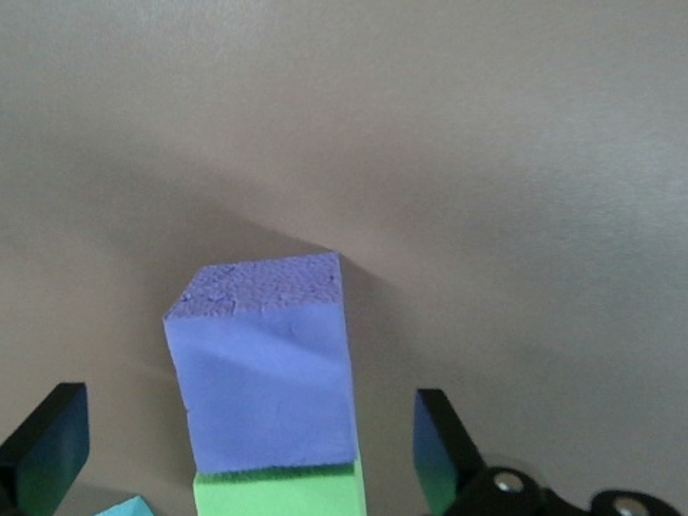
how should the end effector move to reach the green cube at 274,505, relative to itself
6 mm right, 50 mm down and 34 mm forward, relative to the hand.
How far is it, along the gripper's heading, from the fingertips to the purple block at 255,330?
Estimated 26 mm.
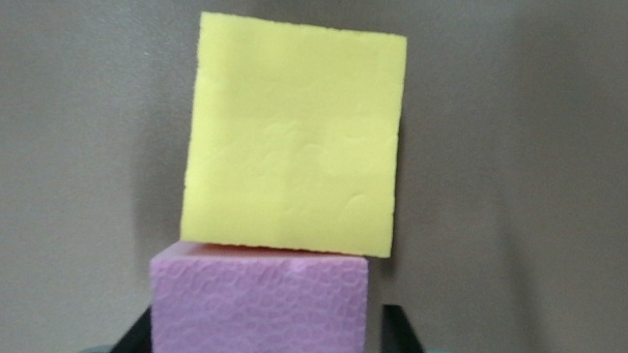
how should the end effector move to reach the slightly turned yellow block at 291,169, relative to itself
7 mm right, 69 mm up and 47 mm back, relative to the hand.
